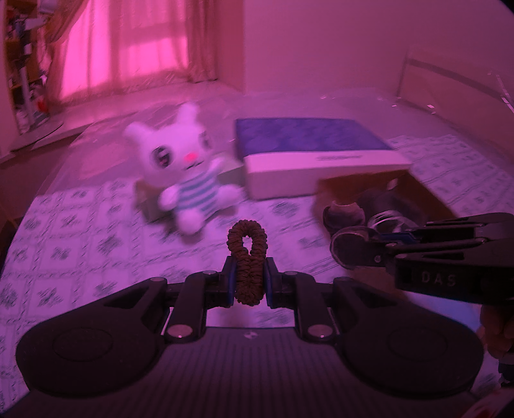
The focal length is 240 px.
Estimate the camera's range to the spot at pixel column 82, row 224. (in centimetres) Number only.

35.5

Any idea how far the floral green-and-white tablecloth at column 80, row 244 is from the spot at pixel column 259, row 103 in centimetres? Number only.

83.4

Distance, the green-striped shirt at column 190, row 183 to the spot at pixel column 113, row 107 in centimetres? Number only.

120.1

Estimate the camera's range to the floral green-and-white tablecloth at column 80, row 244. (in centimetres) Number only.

31.5

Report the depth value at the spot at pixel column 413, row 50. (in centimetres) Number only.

118.3

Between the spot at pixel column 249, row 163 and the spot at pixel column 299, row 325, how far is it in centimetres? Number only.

36.1

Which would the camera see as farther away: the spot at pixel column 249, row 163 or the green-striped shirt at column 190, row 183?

spot at pixel column 249, row 163

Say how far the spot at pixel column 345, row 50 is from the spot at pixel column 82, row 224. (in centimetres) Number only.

149.8

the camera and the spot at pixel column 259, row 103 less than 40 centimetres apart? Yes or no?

no

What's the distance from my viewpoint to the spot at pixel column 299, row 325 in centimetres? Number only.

6.3

